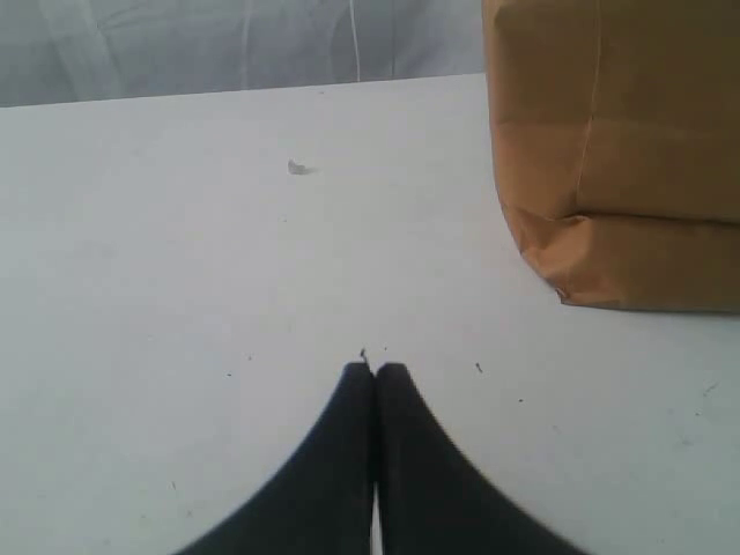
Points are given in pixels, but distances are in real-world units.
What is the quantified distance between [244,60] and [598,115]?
56.4 centimetres

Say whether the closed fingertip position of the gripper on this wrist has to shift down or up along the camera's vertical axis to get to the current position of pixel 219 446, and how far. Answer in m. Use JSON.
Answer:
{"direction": "down", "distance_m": 0.070}

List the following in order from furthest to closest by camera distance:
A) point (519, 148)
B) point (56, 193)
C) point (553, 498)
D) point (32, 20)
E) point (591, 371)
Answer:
1. point (32, 20)
2. point (56, 193)
3. point (519, 148)
4. point (591, 371)
5. point (553, 498)

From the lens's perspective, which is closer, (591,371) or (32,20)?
(591,371)

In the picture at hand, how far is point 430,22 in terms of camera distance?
0.761 metres

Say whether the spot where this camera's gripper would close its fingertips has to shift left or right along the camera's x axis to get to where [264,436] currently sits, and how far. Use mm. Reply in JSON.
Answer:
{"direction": "left", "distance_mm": 56}

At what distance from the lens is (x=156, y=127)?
633 mm

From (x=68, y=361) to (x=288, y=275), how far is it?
150mm

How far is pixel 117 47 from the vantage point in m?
0.786

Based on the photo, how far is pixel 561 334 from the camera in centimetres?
35.9

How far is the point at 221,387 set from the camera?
1.092 ft

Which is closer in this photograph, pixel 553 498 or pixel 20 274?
pixel 553 498

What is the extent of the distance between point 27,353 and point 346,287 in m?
0.209

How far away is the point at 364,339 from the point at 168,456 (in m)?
0.130

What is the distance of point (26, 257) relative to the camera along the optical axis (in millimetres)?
457

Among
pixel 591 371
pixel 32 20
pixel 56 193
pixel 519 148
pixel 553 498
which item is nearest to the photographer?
pixel 553 498

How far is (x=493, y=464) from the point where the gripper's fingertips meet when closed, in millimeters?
188

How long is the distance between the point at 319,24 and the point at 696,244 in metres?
0.569

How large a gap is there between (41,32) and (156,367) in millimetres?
648

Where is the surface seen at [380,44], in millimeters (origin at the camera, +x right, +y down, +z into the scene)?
(18, -282, 777)

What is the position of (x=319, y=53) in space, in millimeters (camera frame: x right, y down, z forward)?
(-66, -271, 781)

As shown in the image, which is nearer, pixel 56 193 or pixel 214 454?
pixel 214 454

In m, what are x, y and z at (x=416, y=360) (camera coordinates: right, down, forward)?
(0.030, 0.065, 0.344)

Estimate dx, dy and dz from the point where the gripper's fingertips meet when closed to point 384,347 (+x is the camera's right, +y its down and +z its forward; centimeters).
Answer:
(0.9, 2.8, 23.4)

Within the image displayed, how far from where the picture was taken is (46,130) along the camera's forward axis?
0.645 meters

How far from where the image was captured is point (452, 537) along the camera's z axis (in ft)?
0.203

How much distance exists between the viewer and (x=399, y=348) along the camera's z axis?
13.88 inches
